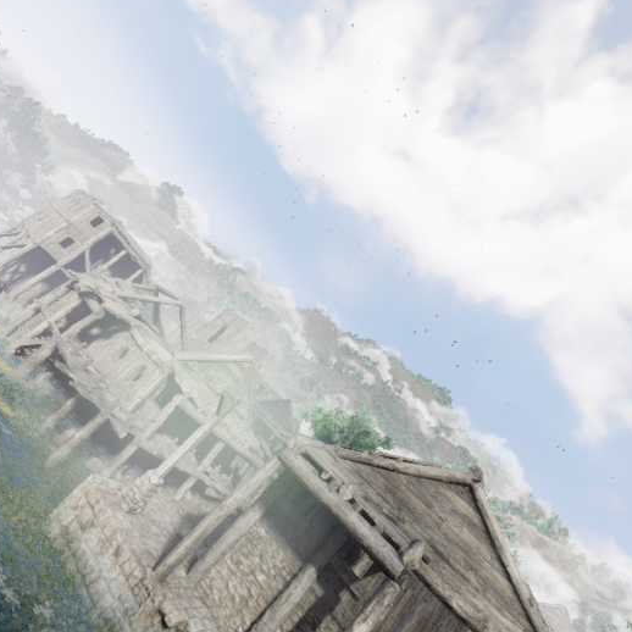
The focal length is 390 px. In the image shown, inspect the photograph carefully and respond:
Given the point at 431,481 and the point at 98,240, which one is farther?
the point at 98,240

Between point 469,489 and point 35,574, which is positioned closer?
point 35,574

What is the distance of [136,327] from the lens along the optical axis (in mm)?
22508

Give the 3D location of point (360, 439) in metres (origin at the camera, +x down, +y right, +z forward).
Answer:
(11.26, 4.06, 36.10)

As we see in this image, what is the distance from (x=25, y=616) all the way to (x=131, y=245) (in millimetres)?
30082

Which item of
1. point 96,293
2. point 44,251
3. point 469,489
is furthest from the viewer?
point 44,251

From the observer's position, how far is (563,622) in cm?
5272

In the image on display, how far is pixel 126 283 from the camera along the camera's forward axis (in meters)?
29.4

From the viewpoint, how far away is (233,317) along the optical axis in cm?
4282

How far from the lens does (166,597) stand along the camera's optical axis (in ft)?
34.3

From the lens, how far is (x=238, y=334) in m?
40.2

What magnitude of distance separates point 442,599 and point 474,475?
3.52 meters

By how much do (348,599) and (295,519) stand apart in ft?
8.74

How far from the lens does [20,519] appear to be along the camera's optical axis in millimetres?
11026

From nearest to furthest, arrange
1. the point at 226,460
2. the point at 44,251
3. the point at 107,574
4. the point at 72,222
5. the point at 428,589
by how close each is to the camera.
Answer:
1. the point at 107,574
2. the point at 428,589
3. the point at 226,460
4. the point at 72,222
5. the point at 44,251

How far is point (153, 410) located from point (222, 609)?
10168mm

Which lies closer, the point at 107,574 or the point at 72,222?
the point at 107,574

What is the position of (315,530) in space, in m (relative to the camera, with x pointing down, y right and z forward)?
(6.94, -0.02, 12.97)

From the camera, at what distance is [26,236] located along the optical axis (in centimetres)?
3253

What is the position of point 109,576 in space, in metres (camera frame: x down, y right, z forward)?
(6.97, -5.55, 10.73)

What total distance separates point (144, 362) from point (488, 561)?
1683 cm

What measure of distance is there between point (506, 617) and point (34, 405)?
19523 millimetres

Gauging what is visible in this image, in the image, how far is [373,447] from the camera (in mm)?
35557
